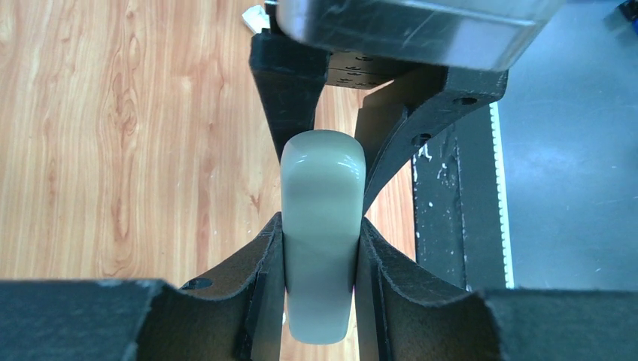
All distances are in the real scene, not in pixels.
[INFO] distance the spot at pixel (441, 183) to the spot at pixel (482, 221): 2.9 inches.
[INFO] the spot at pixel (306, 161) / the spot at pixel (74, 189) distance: 16.0 inches.
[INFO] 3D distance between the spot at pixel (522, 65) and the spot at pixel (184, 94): 18.8 inches.
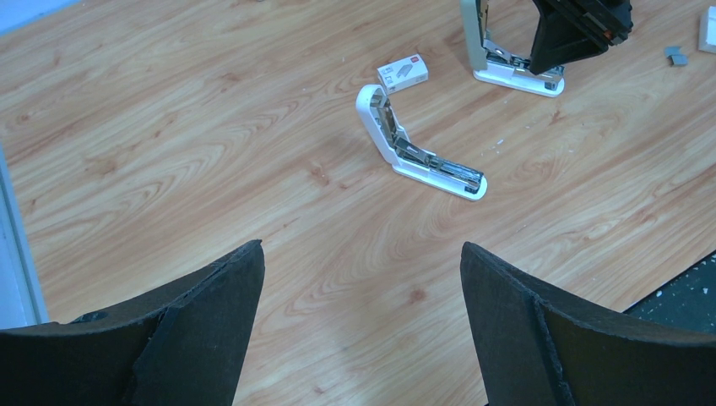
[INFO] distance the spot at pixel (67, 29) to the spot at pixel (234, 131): 12.1 inches.
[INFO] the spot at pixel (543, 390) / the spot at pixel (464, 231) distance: 12.3 inches.
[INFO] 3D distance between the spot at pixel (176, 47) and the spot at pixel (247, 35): 3.8 inches.
